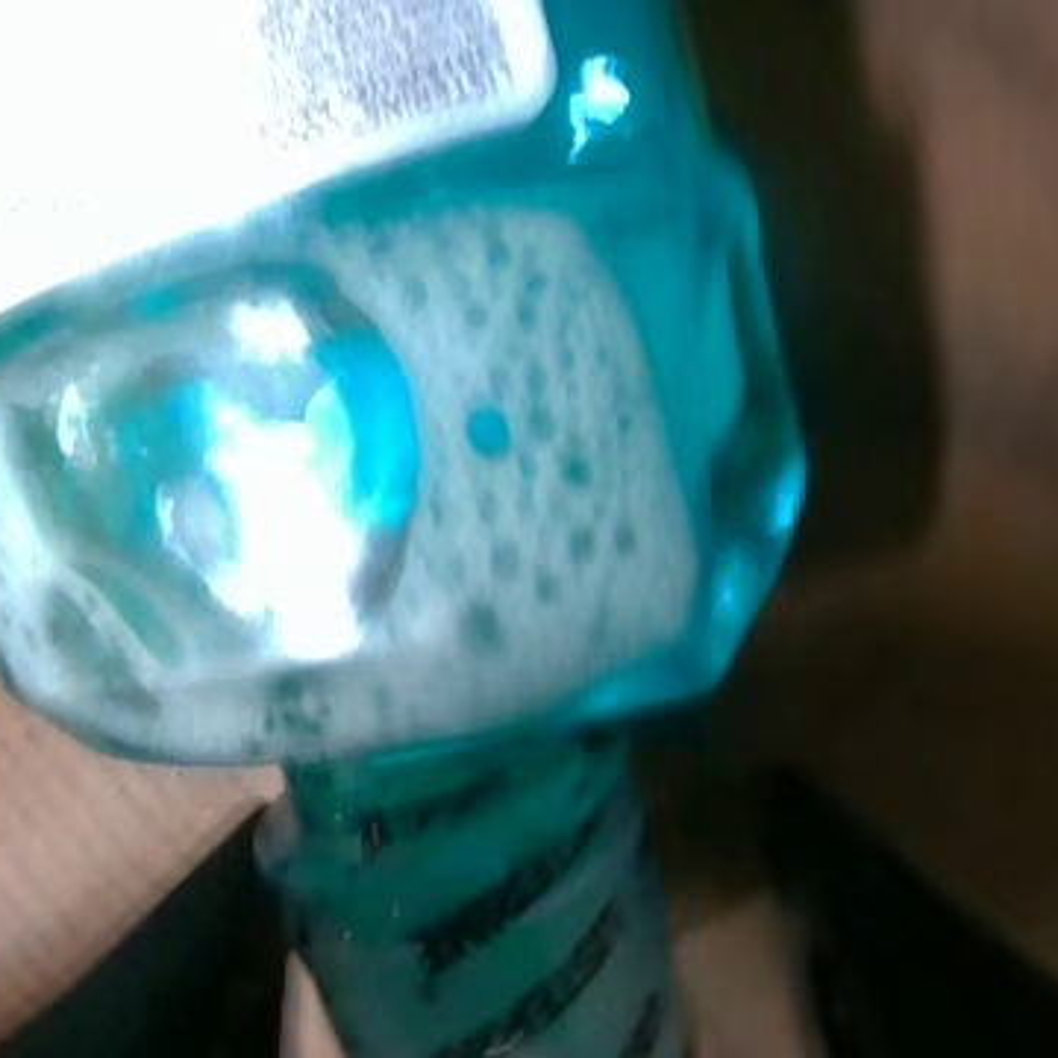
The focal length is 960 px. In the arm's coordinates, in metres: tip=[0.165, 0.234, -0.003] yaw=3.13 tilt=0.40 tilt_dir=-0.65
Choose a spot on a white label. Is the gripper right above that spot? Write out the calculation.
White label: pixel (89, 127)
Going straight down, the gripper lands at: (512, 875)
Error right in the picture: about -0.020 m
Error up in the picture: about 0.067 m
Picture right, in the arm's axes = (cos(yaw), sin(yaw)) = (cos(3.13), sin(3.13)) = (-1.000, 0.012)
Picture up, in the arm's axes = (-sin(yaw), cos(yaw)) = (-0.012, -1.000)
Move = error right * picture right + error up * picture up = -0.020 * (-1.000, 0.012) + 0.067 * (-0.012, -1.000) = (0.019, -0.067) m
Goal = tip + move = (0.165, 0.234) + (0.019, -0.067) = (0.184, 0.167) m
Distance to move = sqrt(0.019^2 + (-0.067)^2) = 0.070 m
Lined up (within 0.02 m)? 0.070 >= 0.02, so no
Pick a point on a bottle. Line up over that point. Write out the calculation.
Bottle: pixel (368, 454)
Going straight down, the gripper lands at: (512, 875)
Error right in the picture: about 0.001 m
Error up in the picture: about 0.046 m
Picture right, in the arm's axes = (cos(yaw), sin(yaw)) = (cos(3.13), sin(3.13)) = (-1.000, 0.012)
Picture up, in the arm's axes = (-sin(yaw), cos(yaw)) = (-0.012, -1.000)
Move = error right * picture right + error up * picture up = 0.001 * (-1.000, 0.012) + 0.046 * (-0.012, -1.000) = (-0.002, -0.046) m
Goal = tip + move = (0.165, 0.234) + (-0.002, -0.046) = (0.163, 0.188) m
Distance to move = sqrt((-0.002)^2 + (-0.046)^2) = 0.046 m
Already lined up (within 0.02 m)? 0.046 >= 0.02, so no
